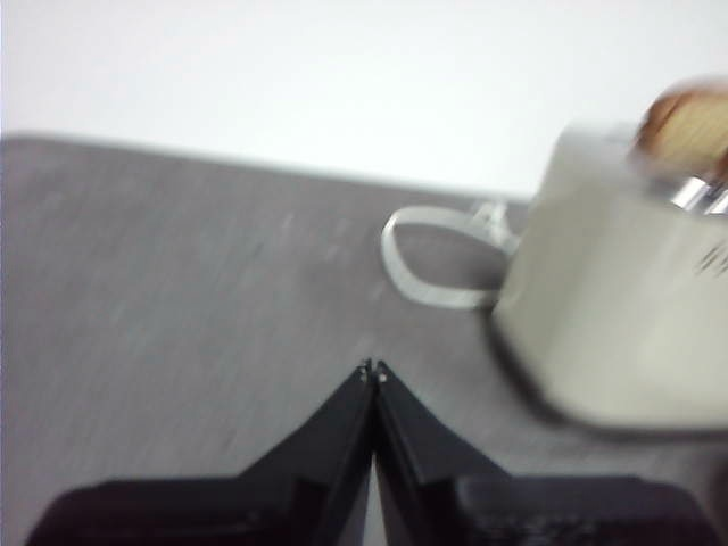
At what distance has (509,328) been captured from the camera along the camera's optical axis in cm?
41.7

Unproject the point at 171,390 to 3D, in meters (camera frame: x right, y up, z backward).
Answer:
(-0.132, -0.077, -0.340)

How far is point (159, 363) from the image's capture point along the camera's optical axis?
1.186 ft

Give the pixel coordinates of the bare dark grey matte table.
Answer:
(195, 296)

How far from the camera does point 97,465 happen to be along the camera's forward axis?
11.08 inches

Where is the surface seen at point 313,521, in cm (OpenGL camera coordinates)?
(-0.7, -3.1, -6.5)

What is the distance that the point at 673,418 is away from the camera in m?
0.36

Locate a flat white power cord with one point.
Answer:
[427, 256]

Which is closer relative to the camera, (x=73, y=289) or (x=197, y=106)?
(x=73, y=289)

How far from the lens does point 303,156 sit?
2.537ft

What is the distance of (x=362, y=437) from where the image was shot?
10.5cm

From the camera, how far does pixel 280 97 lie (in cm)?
72.7

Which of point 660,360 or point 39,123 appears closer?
point 660,360

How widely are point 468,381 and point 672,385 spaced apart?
5.48 inches

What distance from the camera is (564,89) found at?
783mm

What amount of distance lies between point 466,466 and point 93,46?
75.8 cm

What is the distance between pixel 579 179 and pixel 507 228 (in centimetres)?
40.2

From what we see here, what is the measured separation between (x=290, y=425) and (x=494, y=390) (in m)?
0.16
